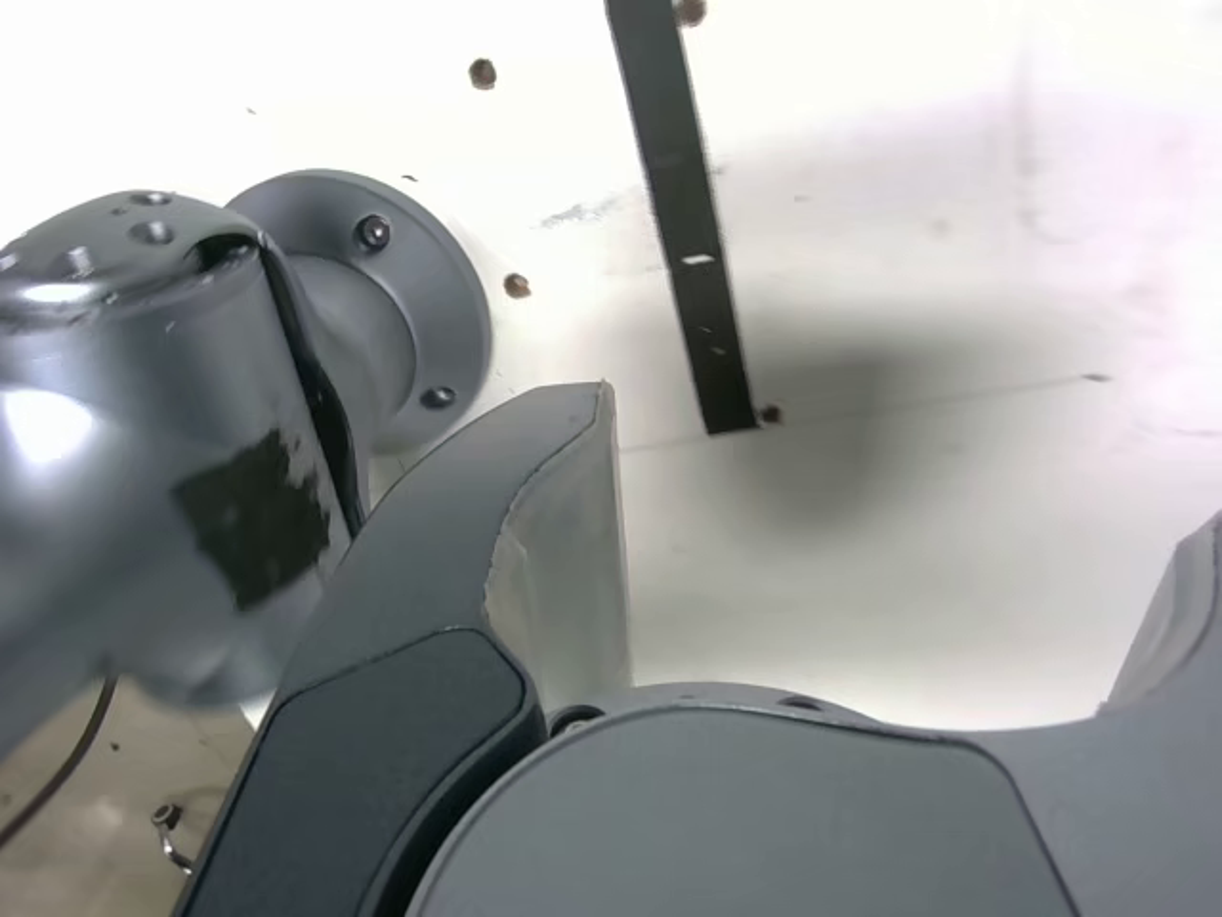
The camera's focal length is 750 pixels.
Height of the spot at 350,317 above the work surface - 0.043 meters
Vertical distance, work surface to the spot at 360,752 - 0.208 meters
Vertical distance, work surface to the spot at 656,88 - 0.000 meters
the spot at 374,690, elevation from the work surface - 0.202 meters
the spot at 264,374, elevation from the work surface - 0.105 meters
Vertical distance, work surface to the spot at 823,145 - 0.000 meters
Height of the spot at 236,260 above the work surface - 0.102 meters
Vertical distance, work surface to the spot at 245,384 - 0.110 meters
